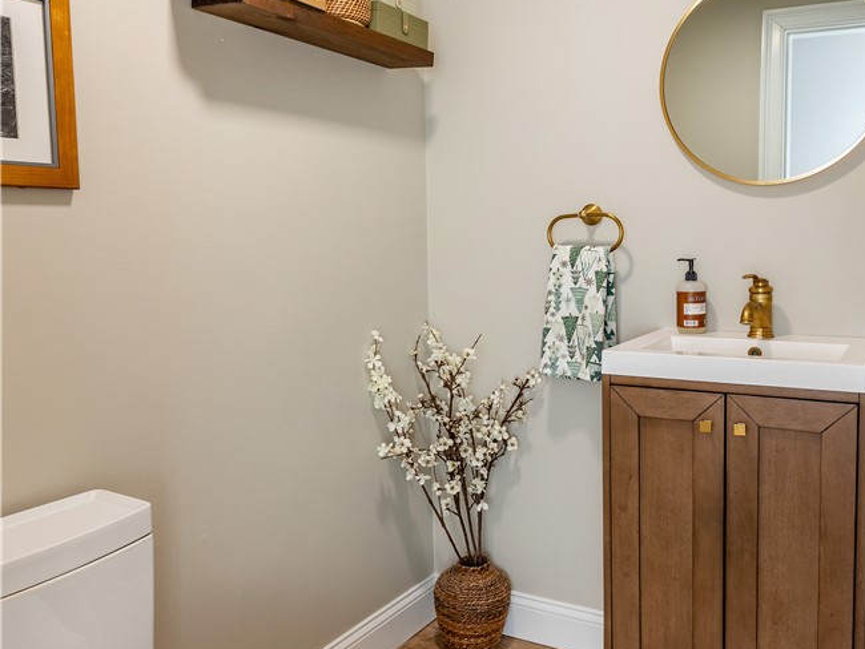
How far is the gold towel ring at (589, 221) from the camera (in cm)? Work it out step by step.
Edges: (548, 224), (624, 229)
Physical size ≈ 20.3 cm
Size in pixels = √((624 − 548)² + (229 − 224)²) = 76 px
Focal length ≈ 720 px
Distance from the camera = focal length × physical size ÷ size in pixels = 720 × 20.3 ÷ 76 = 192.3 cm
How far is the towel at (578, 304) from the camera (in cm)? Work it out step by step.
Edges: (586, 243), (576, 381)
Physical size ≈ 37.1 cm
Size in pixels = √((586 − 576)² + (381 − 243)²) = 138 px
Distance from the camera = focal length × physical size ÷ size in pixels = 720 × 37.1 ÷ 138 = 193.6 cm
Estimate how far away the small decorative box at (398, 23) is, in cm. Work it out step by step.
Edges: (371, 13), (428, 34)
Physical size ≈ 15.9 cm
Size in pixels = √((428 − 371)² + (34 − 13)²) = 61 px
Distance from the camera = focal length × physical size ÷ size in pixels = 720 × 15.9 ÷ 61 = 187.7 cm
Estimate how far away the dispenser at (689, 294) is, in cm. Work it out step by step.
Edges: (692, 257), (692, 331)
Physical size ≈ 18.3 cm
Size in pixels = 331 − 257 = 74 px
Distance from the camera = focal length × physical size ÷ size in pixels = 720 × 18.3 ÷ 74 = 178.1 cm
